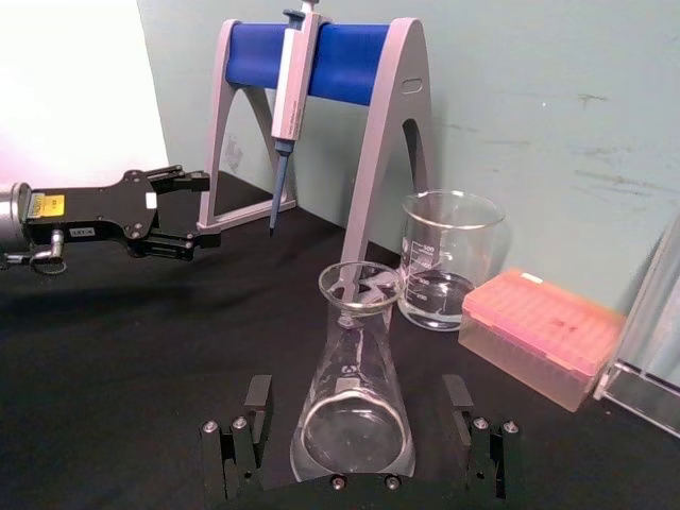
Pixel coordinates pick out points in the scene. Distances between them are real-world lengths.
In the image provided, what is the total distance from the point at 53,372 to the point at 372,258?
359 millimetres

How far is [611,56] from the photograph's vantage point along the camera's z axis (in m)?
0.318

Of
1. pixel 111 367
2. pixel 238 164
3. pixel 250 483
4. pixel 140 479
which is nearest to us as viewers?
pixel 250 483

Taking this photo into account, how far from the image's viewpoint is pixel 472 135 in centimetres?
42.7

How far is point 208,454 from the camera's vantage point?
0.420ft

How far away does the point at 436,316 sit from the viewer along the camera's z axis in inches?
16.09

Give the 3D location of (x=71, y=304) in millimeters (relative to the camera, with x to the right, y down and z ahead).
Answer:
(-287, 53, 448)

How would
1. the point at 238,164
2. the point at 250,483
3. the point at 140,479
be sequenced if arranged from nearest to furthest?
the point at 250,483
the point at 140,479
the point at 238,164

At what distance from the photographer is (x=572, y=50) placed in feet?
1.102

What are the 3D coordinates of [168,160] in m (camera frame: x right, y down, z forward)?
(-0.441, -0.246, 1.086)

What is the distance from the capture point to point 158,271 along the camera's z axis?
1.666 ft

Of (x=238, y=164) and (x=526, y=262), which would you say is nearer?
(x=526, y=262)

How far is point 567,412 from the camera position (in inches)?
12.98

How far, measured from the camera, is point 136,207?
362 mm

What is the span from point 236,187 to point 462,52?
0.489 metres

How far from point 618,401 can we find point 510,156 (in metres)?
0.233

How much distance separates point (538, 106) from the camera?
369 millimetres

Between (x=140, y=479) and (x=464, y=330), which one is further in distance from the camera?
(x=464, y=330)

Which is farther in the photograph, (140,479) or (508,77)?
(508,77)

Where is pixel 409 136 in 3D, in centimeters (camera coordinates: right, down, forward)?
(7.1, -11.7, 41.0)

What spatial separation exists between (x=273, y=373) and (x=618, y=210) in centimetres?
32.4

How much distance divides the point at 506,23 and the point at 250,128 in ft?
1.583

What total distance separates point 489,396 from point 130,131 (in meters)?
1.001
